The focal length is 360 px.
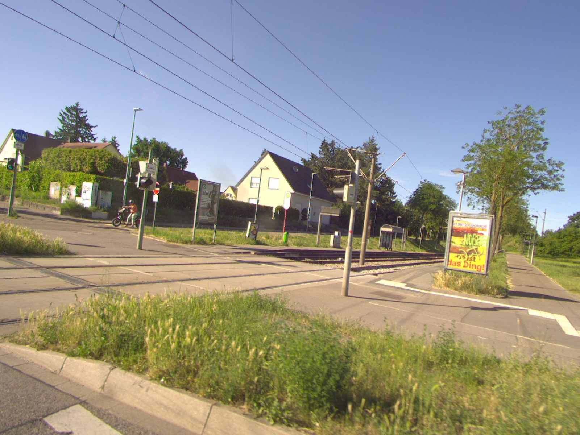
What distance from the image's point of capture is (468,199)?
3599 centimetres

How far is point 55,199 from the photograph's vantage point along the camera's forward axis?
26.1 meters

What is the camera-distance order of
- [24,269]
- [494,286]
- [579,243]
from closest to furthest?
[24,269]
[494,286]
[579,243]

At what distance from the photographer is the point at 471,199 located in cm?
3600

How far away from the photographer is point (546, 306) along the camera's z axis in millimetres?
10764

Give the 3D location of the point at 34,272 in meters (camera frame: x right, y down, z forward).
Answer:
(-5.06, 1.05, 7.38)

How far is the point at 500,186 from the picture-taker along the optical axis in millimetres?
20978

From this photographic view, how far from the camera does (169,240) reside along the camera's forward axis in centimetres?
1681

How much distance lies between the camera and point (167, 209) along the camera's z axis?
91.9 feet

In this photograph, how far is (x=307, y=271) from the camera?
44.6ft

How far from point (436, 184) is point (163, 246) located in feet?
208

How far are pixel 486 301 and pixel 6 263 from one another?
12459 millimetres

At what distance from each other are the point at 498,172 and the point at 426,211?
49503mm

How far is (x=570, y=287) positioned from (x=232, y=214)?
2774 cm

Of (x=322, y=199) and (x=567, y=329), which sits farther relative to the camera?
(x=322, y=199)

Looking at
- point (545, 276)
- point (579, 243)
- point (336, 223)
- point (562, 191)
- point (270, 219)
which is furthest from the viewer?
point (579, 243)

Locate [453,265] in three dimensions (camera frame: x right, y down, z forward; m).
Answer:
(5.72, 1.62, 12.21)

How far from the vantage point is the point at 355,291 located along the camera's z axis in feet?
32.8

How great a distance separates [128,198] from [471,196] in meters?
32.3

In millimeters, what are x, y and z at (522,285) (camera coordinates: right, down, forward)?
(10327, 2888, 15247)

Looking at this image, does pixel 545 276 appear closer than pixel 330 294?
No

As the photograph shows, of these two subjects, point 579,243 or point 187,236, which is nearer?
point 187,236

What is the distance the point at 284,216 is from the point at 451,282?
3182cm
